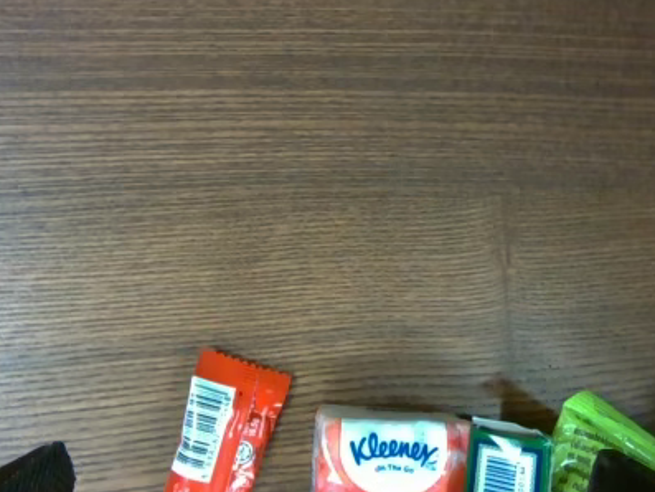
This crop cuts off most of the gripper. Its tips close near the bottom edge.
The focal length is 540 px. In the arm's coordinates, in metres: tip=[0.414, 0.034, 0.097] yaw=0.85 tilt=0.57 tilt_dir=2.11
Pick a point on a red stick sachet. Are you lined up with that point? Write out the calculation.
Red stick sachet: pixel (238, 393)
Where the gripper would land: (277, 403)
Gap right in the picture ≈ -0.015 m
Gap up in the picture ≈ 0.004 m
Picture right, in the arm's axes = (cos(yaw), sin(yaw)) = (cos(0.85), sin(0.85)) = (0.660, 0.751)
Picture up, in the arm's axes = (-sin(yaw), cos(yaw)) = (-0.751, 0.660)
Move = gap right · picture right + gap up · picture up = -0.015 · (0.660, 0.751) + 0.004 · (-0.751, 0.660) = (-0.013, -0.009) m
Target = tip + move = (0.414, 0.034) + (-0.013, -0.009) = (0.401, 0.025) m
Length of the move = √((-0.013)² + (-0.009)²) = 0.016 m
Lined up (within 0.02 m)? 0.016 < 0.02, so yes
